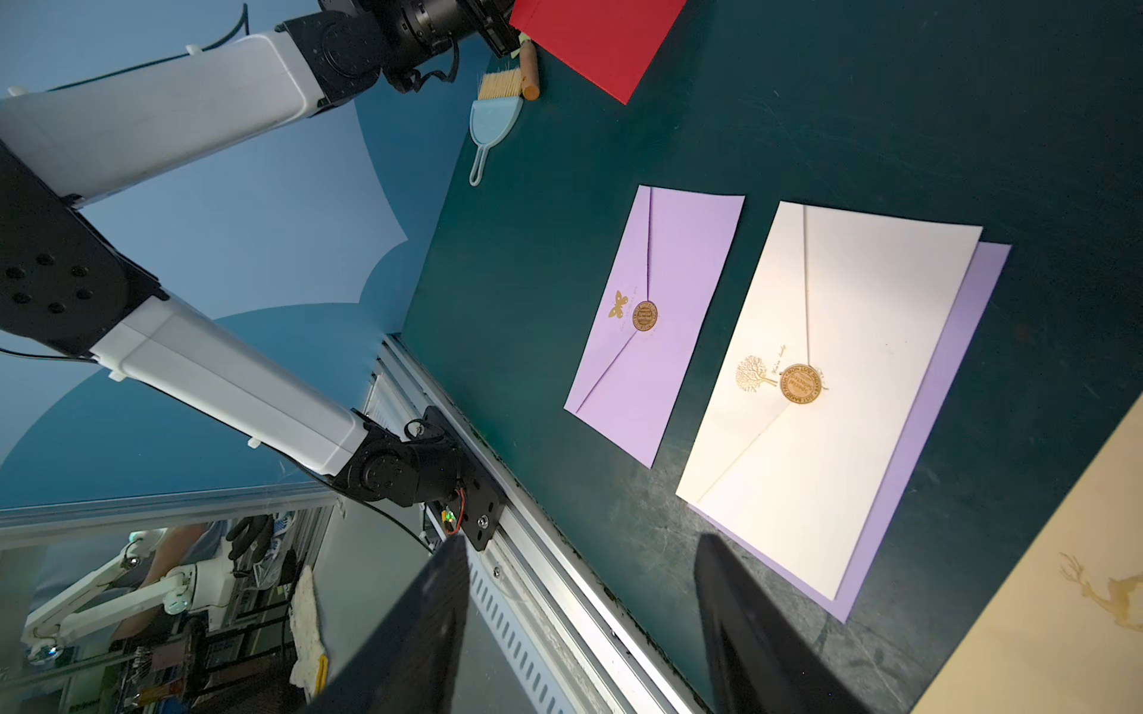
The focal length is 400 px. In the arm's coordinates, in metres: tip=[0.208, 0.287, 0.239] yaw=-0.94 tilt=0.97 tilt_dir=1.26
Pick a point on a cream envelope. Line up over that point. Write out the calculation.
Cream envelope: at (855, 286)
Where the gripper would land: (804, 491)
Error right in the picture: about 0.046 m
Error up in the picture: about 0.121 m
Picture right, in the arm's axes = (cos(yaw), sin(yaw)) = (cos(-0.94), sin(-0.94)) = (0.590, -0.808)
Picture up, in the arm's axes = (-sin(yaw), cos(yaw)) = (0.808, 0.590)
Move = error right * picture right + error up * picture up = 0.046 * (0.590, -0.808) + 0.121 * (0.808, 0.590) = (0.125, 0.034) m
Goal = tip + move = (0.208, 0.287) + (0.125, 0.034) = (0.333, 0.321) m
Distance to move = sqrt(0.125^2 + 0.034^2) = 0.130 m
Lined up already (within 0.02 m)? 0.130 >= 0.02, so no
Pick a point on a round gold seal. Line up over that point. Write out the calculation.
Round gold seal: at (799, 378)
Where the gripper would land: (804, 491)
Error right in the picture: about 0.006 m
Error up in the picture: about 0.069 m
Picture right, in the arm's axes = (cos(yaw), sin(yaw)) = (cos(-0.94), sin(-0.94)) = (0.590, -0.808)
Picture up, in the arm's axes = (-sin(yaw), cos(yaw)) = (0.808, 0.590)
Move = error right * picture right + error up * picture up = 0.006 * (0.590, -0.808) + 0.069 * (0.808, 0.590) = (0.059, 0.036) m
Goal = tip + move = (0.208, 0.287) + (0.059, 0.036) = (0.267, 0.323) m
Distance to move = sqrt(0.059^2 + 0.036^2) = 0.069 m
Lined up already (within 0.02 m)? 0.069 >= 0.02, so no
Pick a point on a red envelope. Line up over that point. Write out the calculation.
Red envelope: at (605, 38)
Where the gripper would land: (804, 491)
Error right in the picture: about -0.088 m
Error up in the picture: about 0.339 m
Picture right, in the arm's axes = (cos(yaw), sin(yaw)) = (cos(-0.94), sin(-0.94)) = (0.590, -0.808)
Picture up, in the arm's axes = (-sin(yaw), cos(yaw)) = (0.808, 0.590)
Move = error right * picture right + error up * picture up = -0.088 * (0.590, -0.808) + 0.339 * (0.808, 0.590) = (0.222, 0.271) m
Goal = tip + move = (0.208, 0.287) + (0.222, 0.271) = (0.430, 0.558) m
Distance to move = sqrt(0.222^2 + 0.271^2) = 0.350 m
Lined up already (within 0.02 m)? 0.350 >= 0.02, so no
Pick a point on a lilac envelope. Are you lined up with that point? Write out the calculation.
Lilac envelope: at (680, 224)
Where the gripper would land: (804, 491)
Error right in the picture: about -0.070 m
Error up in the picture: about 0.205 m
Picture right, in the arm's axes = (cos(yaw), sin(yaw)) = (cos(-0.94), sin(-0.94)) = (0.590, -0.808)
Picture up, in the arm's axes = (-sin(yaw), cos(yaw)) = (0.808, 0.590)
Move = error right * picture right + error up * picture up = -0.070 * (0.590, -0.808) + 0.205 * (0.808, 0.590) = (0.124, 0.178) m
Goal = tip + move = (0.208, 0.287) + (0.124, 0.178) = (0.332, 0.465) m
Distance to move = sqrt(0.124^2 + 0.178^2) = 0.217 m
Lined up (within 0.02 m)? 0.217 >= 0.02, so no
